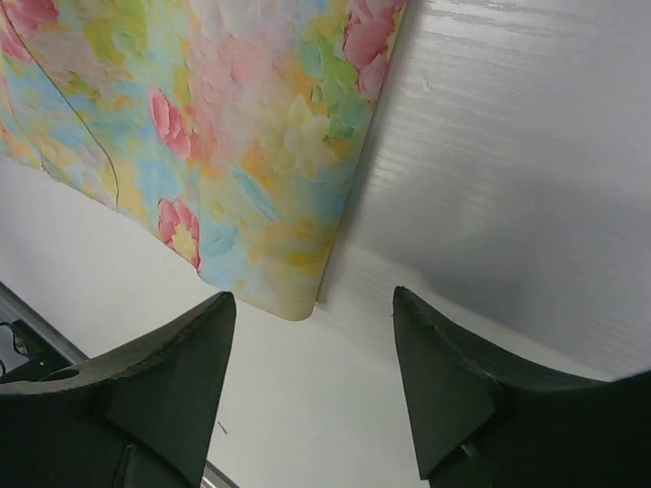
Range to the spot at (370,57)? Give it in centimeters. ~12.5cm.
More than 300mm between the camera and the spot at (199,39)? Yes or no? No.
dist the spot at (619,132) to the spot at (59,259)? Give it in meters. ~0.424m.
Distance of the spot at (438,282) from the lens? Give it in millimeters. ~153mm.
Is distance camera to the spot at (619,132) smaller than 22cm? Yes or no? Yes.
